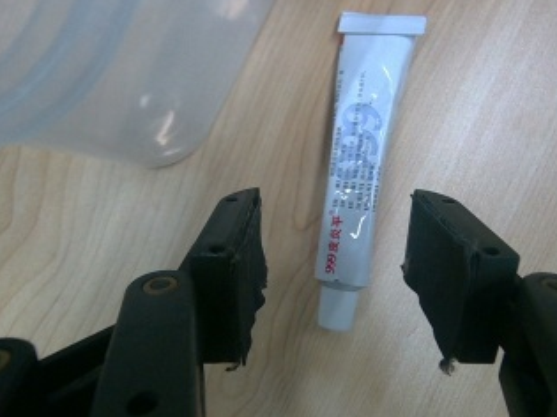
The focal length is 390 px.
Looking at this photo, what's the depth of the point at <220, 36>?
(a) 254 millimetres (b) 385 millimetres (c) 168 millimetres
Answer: (c) 168 millimetres
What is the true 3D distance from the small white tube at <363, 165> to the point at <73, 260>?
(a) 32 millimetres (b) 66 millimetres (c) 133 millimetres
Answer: (c) 133 millimetres
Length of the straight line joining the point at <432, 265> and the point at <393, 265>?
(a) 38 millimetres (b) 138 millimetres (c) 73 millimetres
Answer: (c) 73 millimetres
